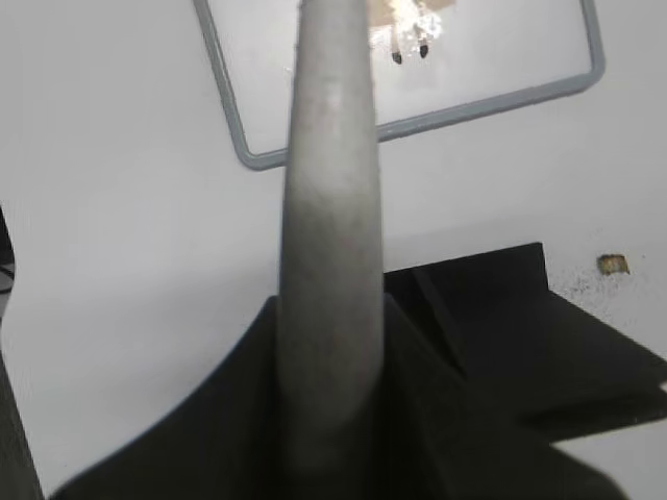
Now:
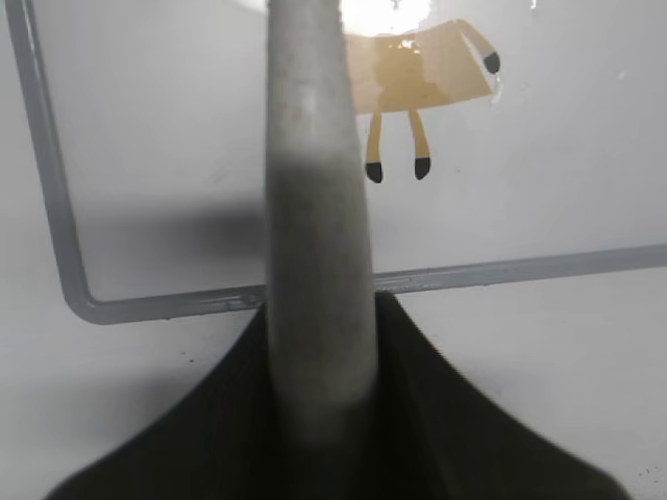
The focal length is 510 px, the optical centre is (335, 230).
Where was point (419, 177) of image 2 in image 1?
[423, 57]
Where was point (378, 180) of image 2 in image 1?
[399, 62]
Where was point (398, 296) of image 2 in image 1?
[420, 134]
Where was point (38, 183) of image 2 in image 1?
[213, 91]
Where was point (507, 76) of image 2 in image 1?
out of view
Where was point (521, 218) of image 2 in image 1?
[484, 73]
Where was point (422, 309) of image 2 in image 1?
[436, 140]
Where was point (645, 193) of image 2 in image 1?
[553, 48]
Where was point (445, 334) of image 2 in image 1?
[451, 154]
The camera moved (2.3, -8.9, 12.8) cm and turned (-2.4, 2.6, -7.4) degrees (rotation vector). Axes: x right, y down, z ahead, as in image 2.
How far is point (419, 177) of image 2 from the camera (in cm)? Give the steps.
Same point in image 1: (423, 57)
Lens distortion: small
Without the rotation = (423, 57) rotated by (2.4, -2.6, 7.4) degrees = (424, 46)
Parallax in y = 46 - 177 = -131 px
Pixels from centre = 46 - 230 = -184 px
Depth = (focal length * move down - pixels from centre * move ahead) / parallax = (510 * (-8.9) - (-184) * 12.8) / (-131) = (-4539 - (-2355.2)) / (-131) = -2183.8 / (-131) = 16.7 cm
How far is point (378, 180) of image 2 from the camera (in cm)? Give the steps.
Same point in image 1: (399, 62)
Lens distortion: small
Without the rotation = (399, 62) rotated by (2.4, -2.6, 7.4) degrees = (399, 47)
Parallax in y = 47 - 180 = -133 px
Pixels from centre = 47 - 230 = -183 px
Depth = (focal length * move down - pixels from centre * move ahead) / parallax = (510 * (-8.9) - (-183) * 12.8) / (-133) = (-4539 - (-2342.4)) / (-133) = -2196.6 / (-133) = 16.5 cm
